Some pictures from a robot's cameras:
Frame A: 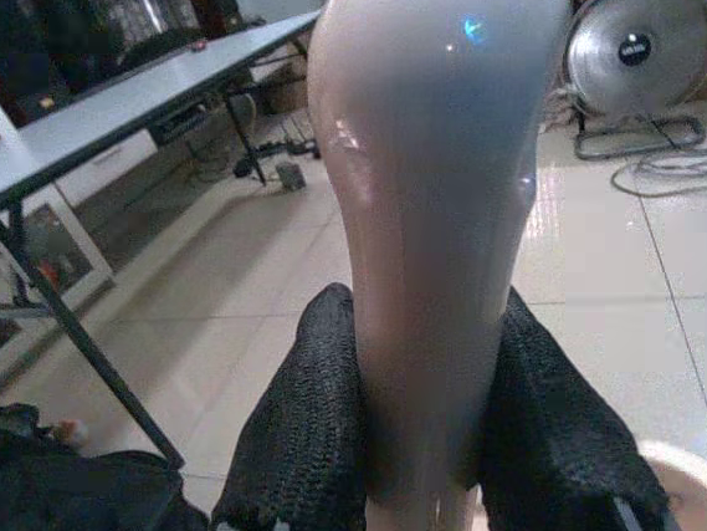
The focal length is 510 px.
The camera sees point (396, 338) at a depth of 60 millimetres.
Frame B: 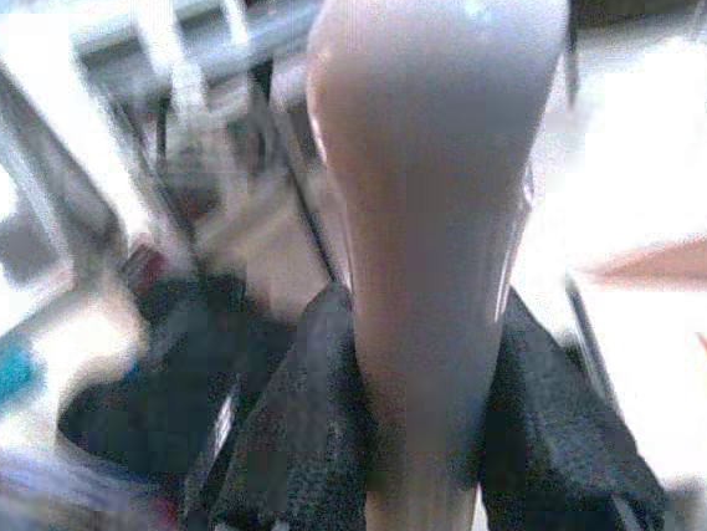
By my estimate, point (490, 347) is 63 millimetres from the camera.
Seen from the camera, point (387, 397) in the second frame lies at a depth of 67 millimetres.
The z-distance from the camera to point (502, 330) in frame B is 71 millimetres.
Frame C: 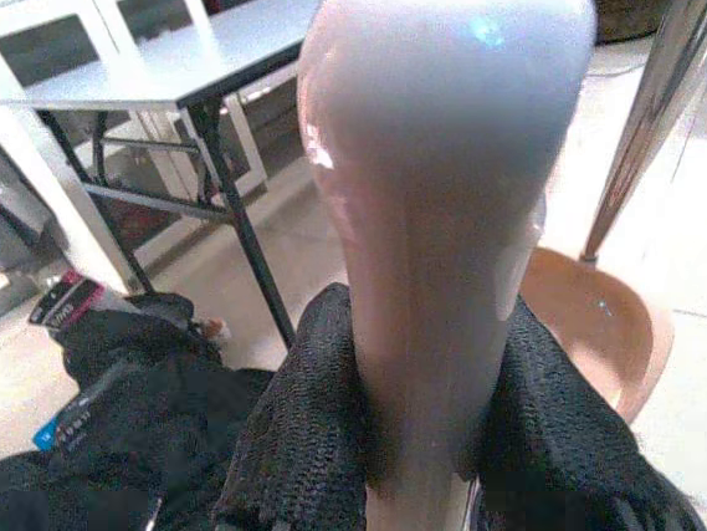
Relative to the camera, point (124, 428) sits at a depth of 803 millimetres.
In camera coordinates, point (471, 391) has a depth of 62 millimetres.
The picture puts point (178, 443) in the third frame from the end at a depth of 1152 millimetres.
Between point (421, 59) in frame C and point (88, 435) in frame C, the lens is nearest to point (421, 59) in frame C.
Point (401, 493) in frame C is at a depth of 76 millimetres.
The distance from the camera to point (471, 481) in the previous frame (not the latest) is 77 millimetres.
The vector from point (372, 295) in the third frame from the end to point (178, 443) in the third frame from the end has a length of 1228 millimetres.
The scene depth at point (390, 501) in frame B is 78 millimetres.
